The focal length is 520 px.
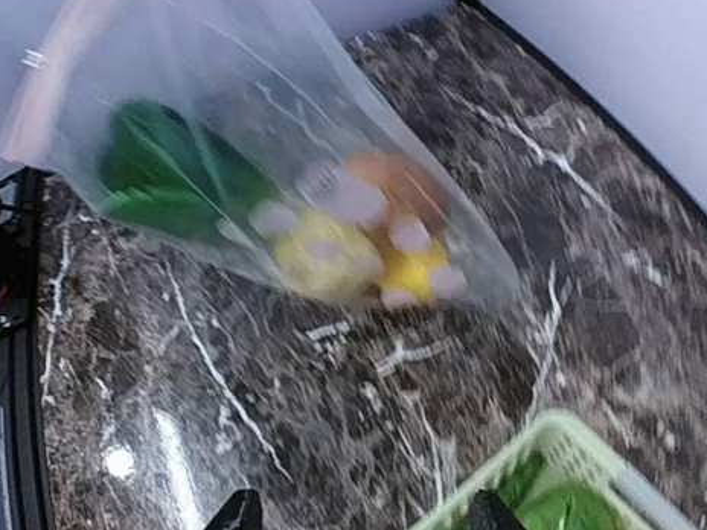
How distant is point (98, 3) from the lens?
23.1 cm

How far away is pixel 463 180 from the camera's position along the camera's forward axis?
53.7 centimetres

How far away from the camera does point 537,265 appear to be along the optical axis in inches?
18.32

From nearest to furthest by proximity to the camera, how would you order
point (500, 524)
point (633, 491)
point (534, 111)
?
point (500, 524) → point (633, 491) → point (534, 111)

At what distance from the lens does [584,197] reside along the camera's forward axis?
19.52 inches

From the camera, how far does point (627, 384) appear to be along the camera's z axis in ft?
1.27

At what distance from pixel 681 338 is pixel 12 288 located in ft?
2.41

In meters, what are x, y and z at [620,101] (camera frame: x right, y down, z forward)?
(0.320, -0.195, 0.549)

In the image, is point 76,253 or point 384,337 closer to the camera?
point 384,337

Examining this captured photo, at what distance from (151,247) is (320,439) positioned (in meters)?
0.30

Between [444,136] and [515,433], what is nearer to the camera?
[515,433]

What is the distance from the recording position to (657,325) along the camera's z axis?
40.8 cm

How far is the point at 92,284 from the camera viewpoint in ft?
1.81

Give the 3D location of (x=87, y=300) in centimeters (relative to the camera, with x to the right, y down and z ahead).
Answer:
(-30.1, 4.2, 54.0)

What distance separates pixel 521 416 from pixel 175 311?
1.129 ft

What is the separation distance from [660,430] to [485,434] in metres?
0.15

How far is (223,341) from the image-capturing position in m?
0.48

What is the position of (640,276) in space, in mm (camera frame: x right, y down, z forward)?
(267, 12, 437)

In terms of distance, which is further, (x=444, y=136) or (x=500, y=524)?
(x=444, y=136)

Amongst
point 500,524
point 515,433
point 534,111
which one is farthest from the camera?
point 534,111

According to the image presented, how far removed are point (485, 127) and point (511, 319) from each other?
9.63 inches

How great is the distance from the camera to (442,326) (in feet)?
1.48

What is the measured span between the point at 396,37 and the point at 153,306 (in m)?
0.50
